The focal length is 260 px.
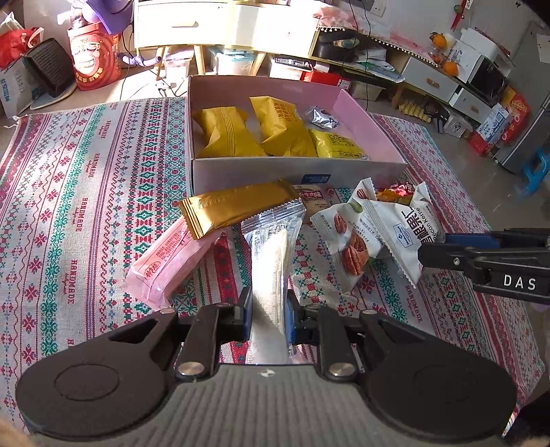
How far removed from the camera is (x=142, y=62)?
2.826 feet

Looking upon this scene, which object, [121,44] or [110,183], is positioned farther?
[121,44]

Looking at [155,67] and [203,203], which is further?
[155,67]

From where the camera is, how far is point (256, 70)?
1041mm

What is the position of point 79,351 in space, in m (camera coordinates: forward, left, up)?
(0.055, 0.056, -0.034)

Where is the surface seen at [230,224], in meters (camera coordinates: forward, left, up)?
(0.200, 0.029, 0.009)

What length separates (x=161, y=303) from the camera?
166 millimetres

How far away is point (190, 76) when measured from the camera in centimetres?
29.9

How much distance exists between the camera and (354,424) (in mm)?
40

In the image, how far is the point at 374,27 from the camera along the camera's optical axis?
2.801 feet

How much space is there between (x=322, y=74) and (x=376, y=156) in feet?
3.290

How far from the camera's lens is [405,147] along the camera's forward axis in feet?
1.318

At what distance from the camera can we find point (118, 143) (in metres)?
0.264

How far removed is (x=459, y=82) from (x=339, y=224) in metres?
1.735

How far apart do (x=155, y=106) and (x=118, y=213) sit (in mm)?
197

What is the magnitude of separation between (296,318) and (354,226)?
12.6cm

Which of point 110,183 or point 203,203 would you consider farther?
point 110,183
